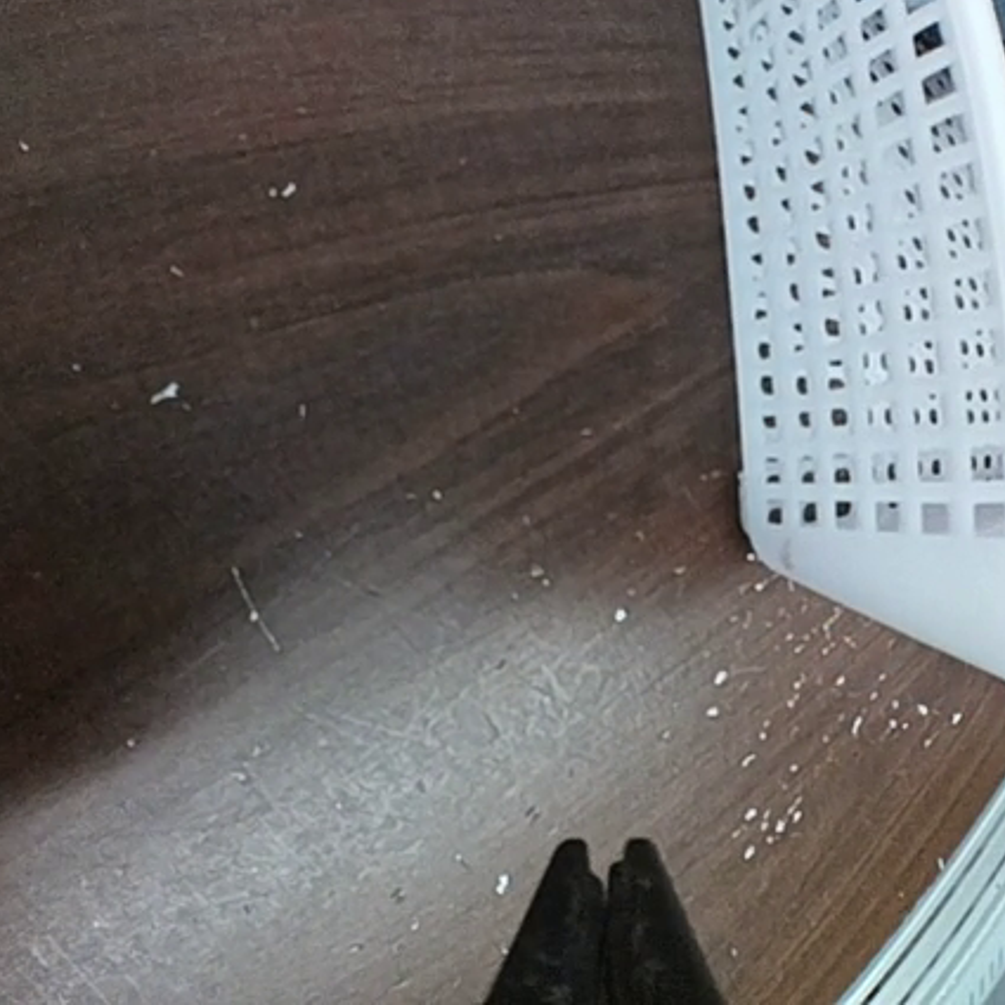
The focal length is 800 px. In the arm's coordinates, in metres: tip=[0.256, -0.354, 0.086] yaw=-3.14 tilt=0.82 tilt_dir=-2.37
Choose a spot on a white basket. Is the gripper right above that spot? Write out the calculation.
White basket: at (984, 372)
Spot straight below the gripper: (377, 745)
Offset right in the image ≈ 0.066 m
Offset up in the image ≈ 0.072 m
Image right, in the arm's axes = (cos(yaw), sin(yaw)) = (cos(-3.14), sin(-3.14)) = (-1.000, -0.002)
Image up, in the arm's axes = (-sin(yaw), cos(yaw)) = (0.002, -1.000)
Move = offset right × image right + offset up × image up = 0.066 × (-1.000, -0.002) + 0.072 × (0.002, -1.000) = (-0.066, -0.072) m
New position = tip + move = (0.256, -0.354) + (-0.066, -0.072) = (0.190, -0.426) m
Length of the move = √((-0.066)² + (-0.072)²) = 0.098 m
Lined up (within 0.02 m)? 0.098 ≥ 0.02, so no
